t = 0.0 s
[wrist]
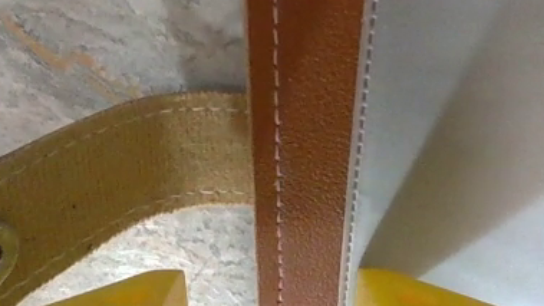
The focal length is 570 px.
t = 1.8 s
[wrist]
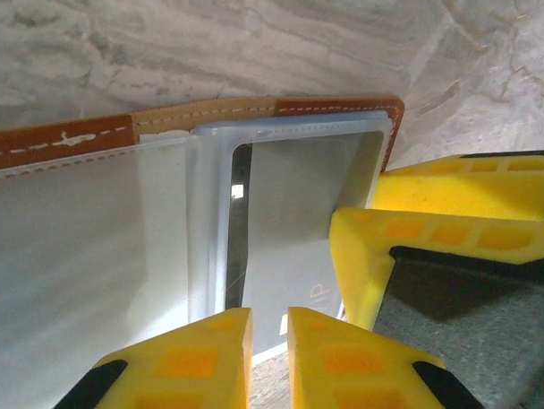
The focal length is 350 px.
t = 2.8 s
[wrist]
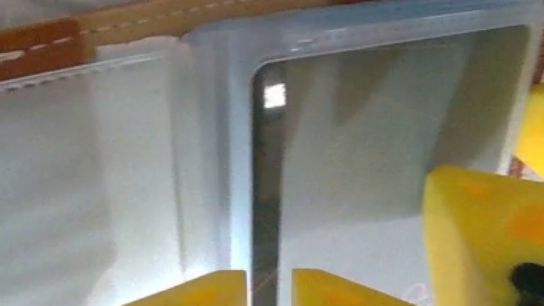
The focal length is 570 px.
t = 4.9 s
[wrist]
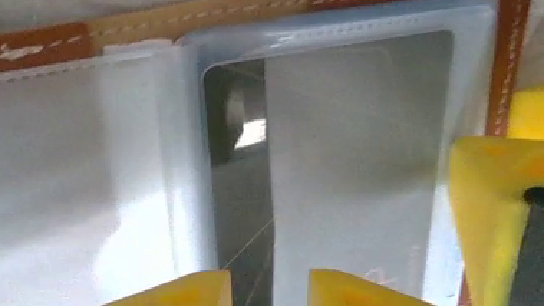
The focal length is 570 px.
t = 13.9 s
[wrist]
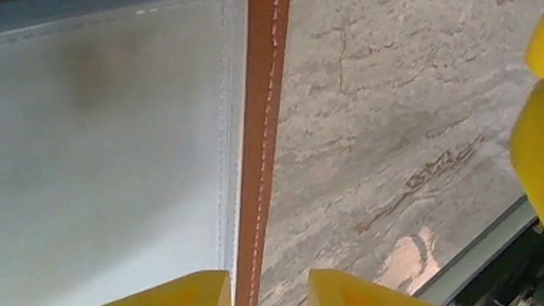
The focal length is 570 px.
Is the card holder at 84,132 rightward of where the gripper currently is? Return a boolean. False
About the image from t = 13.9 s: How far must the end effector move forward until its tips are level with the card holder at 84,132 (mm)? About 10 mm.
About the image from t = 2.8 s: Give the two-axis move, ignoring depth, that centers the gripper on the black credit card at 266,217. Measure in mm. You'd go 1 mm left and 8 mm up.
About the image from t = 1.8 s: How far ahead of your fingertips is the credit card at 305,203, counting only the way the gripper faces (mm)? 32 mm.
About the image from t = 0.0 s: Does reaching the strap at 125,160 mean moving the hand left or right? Easy: left.
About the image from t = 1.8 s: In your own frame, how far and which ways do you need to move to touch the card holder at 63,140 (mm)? 44 mm left, 50 mm up and 2 mm forward from the fingertips.
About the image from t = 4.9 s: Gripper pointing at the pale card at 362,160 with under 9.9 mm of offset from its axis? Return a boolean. False
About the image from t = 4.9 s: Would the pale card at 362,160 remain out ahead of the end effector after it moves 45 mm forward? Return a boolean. False
